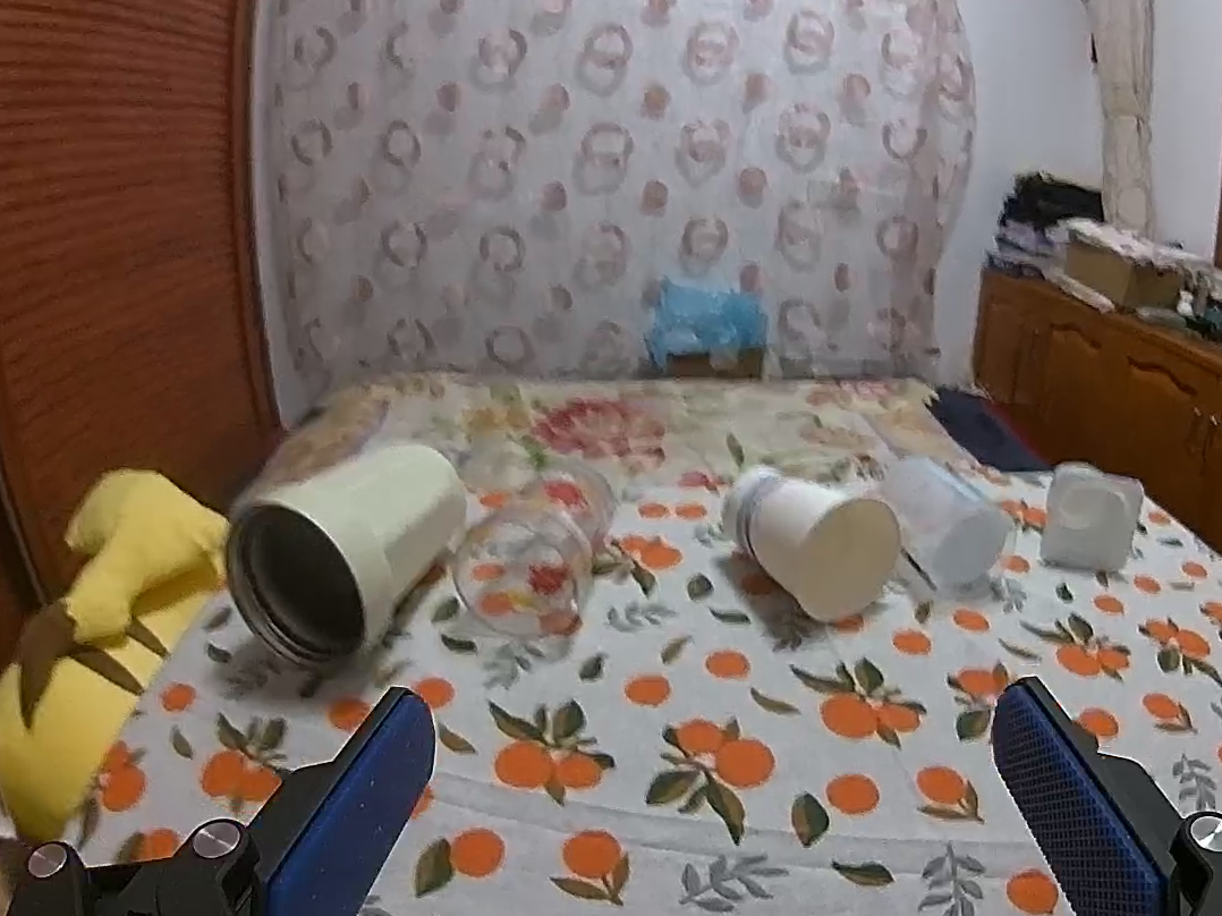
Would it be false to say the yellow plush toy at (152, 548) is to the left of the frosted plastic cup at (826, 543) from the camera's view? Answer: no
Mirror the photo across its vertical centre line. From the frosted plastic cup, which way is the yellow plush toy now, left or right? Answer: right
